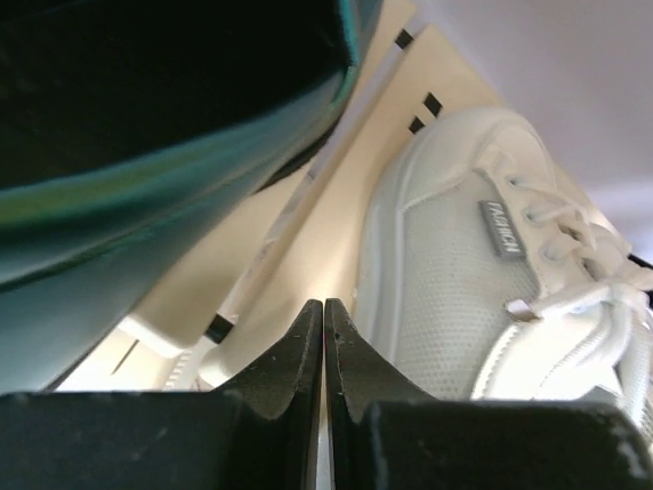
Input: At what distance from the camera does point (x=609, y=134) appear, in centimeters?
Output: 29.6 cm or so.
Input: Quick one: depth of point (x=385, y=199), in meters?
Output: 0.199 m or so.
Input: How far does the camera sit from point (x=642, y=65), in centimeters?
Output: It's 26.0 cm away.
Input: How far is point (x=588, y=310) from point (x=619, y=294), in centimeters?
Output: Straight line: 1.2 cm.
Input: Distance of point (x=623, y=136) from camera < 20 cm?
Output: No.
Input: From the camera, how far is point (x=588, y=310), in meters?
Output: Estimated at 0.137 m.
